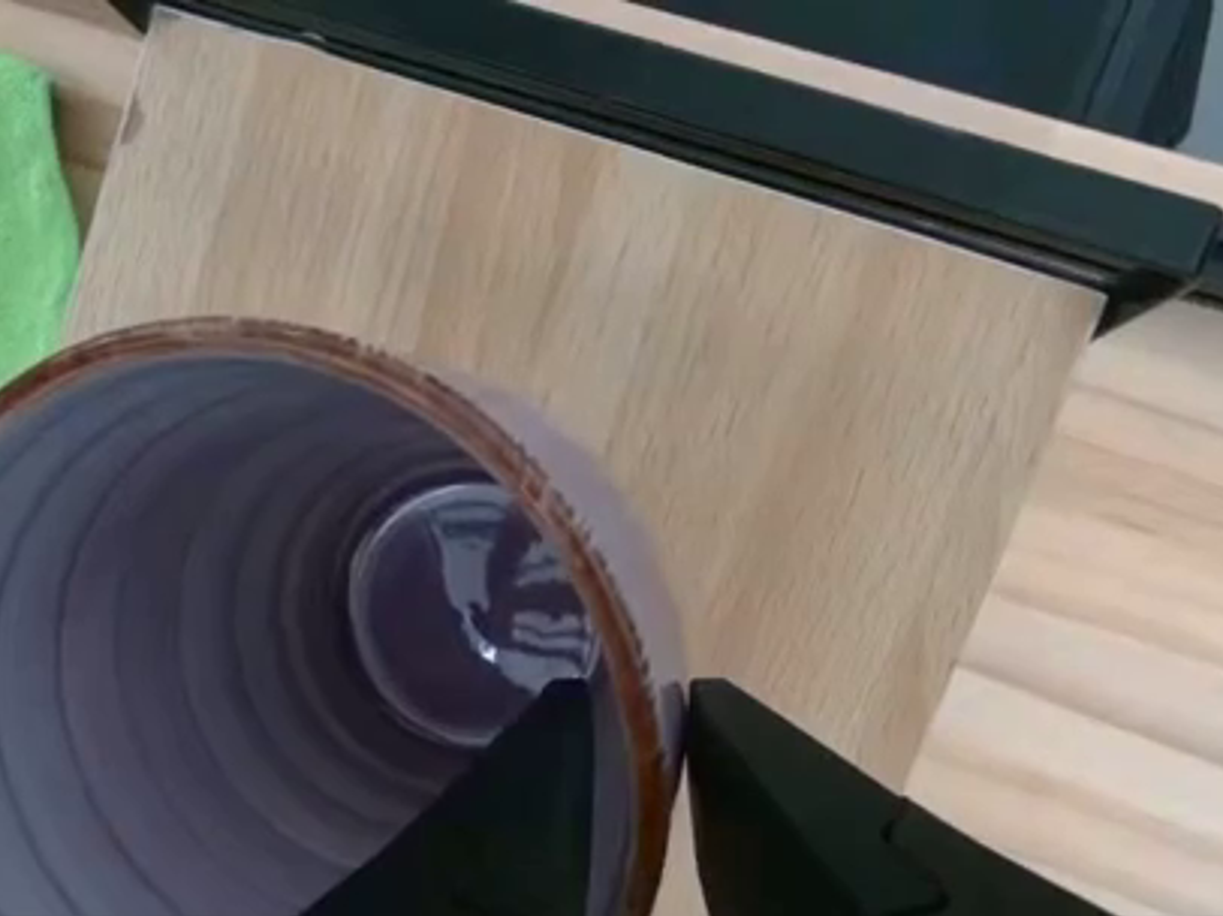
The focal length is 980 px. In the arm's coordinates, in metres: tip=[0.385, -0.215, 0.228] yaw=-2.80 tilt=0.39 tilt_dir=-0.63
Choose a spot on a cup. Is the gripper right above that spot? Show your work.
Cup: pixel (260, 552)
Spot straight below the gripper: (652, 715)
Error right in the image ≈ -0.062 m
Error up in the image ≈ 0.017 m
Image right, in the arm's axes = (cos(yaw), sin(yaw)) = (cos(-2.80), sin(-2.80)) = (-0.942, -0.335)
Image up, in the arm's axes = (-sin(yaw), cos(yaw)) = (0.335, -0.942)
Move = error right · image right + error up · image up = -0.062 · (-0.942, -0.335) + 0.017 · (0.335, -0.942) = (0.064, 0.005) m
Target = tip + move = (0.385, -0.215) + (0.064, 0.005) = (0.449, -0.210) m
Distance to move = √(0.064² + 0.005²) = 0.064 m
Lined up (within 0.02 m)? 0.064 ≥ 0.02, so no
